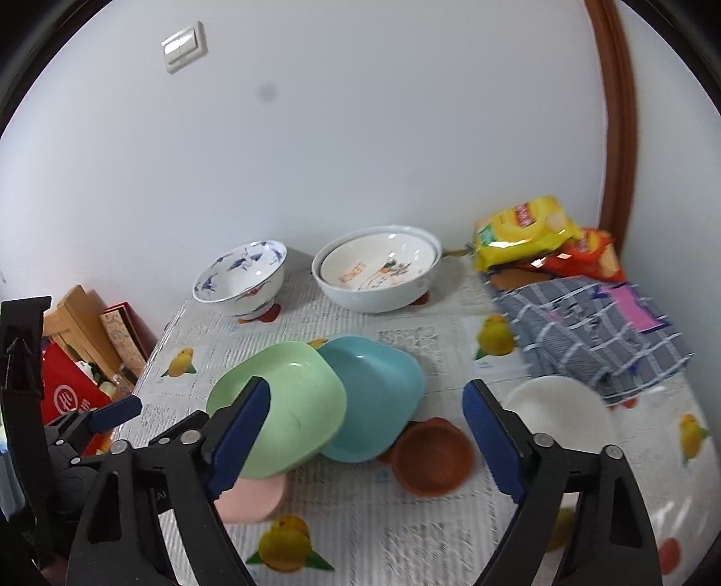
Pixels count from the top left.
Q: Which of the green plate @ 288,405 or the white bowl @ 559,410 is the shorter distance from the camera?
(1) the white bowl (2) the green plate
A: 1
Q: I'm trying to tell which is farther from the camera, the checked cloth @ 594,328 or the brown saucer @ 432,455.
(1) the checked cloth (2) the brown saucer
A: 1
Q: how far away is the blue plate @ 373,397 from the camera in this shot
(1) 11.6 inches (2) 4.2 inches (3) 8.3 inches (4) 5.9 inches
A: 1
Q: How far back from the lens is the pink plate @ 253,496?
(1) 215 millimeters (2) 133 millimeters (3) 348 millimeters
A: 1
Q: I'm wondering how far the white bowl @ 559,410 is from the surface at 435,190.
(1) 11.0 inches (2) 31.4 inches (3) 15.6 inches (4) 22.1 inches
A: 3
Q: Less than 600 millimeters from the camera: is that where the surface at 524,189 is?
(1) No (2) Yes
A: 2
